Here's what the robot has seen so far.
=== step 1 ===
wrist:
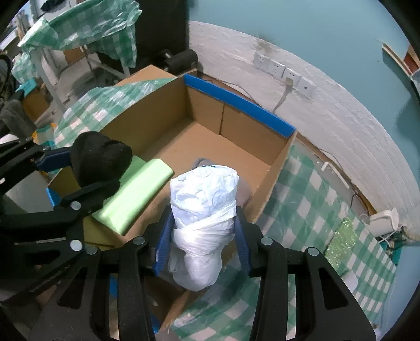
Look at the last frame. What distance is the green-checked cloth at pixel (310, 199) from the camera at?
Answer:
253 mm
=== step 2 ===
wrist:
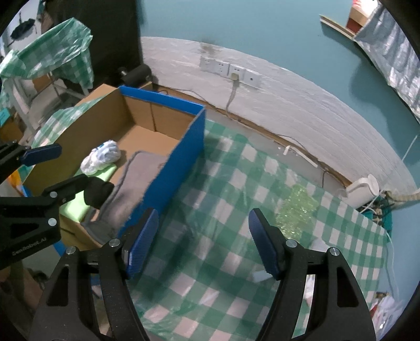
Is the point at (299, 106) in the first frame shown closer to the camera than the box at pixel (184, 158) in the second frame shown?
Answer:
nope
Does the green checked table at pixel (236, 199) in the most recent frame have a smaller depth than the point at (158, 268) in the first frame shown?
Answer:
nope
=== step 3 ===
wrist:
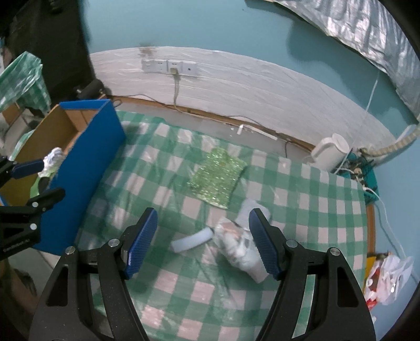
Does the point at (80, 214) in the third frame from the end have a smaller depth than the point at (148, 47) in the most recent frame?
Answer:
yep
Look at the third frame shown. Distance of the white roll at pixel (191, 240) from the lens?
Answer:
241 mm
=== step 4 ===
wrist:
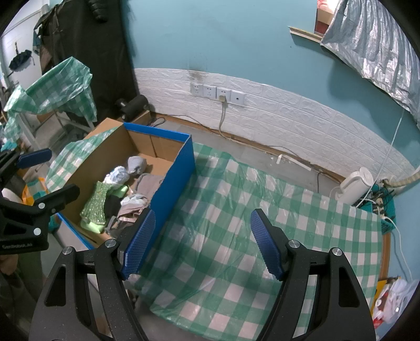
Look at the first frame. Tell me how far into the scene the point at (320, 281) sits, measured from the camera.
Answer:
42 mm
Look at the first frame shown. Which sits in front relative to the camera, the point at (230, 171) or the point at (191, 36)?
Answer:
the point at (230, 171)
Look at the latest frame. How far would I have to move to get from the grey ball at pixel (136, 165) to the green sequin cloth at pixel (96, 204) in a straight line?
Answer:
148 mm
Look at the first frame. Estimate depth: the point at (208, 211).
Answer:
94 mm
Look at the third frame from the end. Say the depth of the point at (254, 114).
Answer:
841 mm
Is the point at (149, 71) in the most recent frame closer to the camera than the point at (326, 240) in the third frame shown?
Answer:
nope
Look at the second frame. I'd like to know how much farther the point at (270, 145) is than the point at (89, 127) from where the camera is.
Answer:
577 mm
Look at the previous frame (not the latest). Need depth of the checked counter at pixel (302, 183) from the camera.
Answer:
304 mm
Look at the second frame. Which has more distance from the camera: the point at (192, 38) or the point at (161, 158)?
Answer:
the point at (192, 38)
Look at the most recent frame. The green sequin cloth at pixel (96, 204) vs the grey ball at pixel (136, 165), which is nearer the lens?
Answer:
the green sequin cloth
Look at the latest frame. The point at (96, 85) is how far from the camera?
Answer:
752 mm
